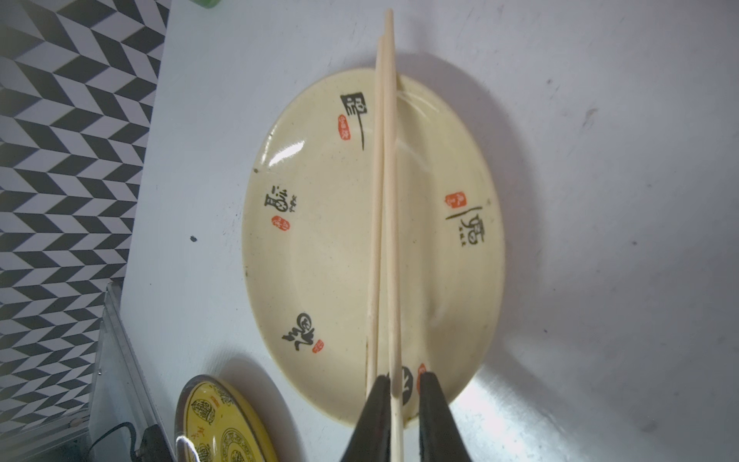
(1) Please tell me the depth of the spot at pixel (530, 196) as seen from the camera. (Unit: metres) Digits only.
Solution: 0.096
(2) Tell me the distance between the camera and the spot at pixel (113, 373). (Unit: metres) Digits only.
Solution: 0.377
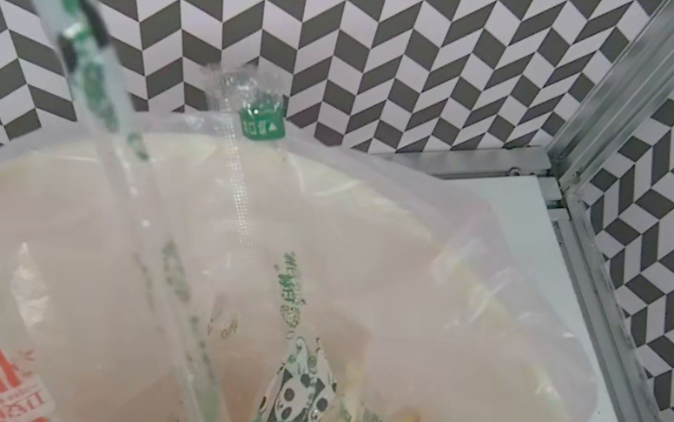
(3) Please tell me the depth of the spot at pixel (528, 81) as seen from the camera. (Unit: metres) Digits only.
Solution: 0.479
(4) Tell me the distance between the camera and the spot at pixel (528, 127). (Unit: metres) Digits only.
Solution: 0.531
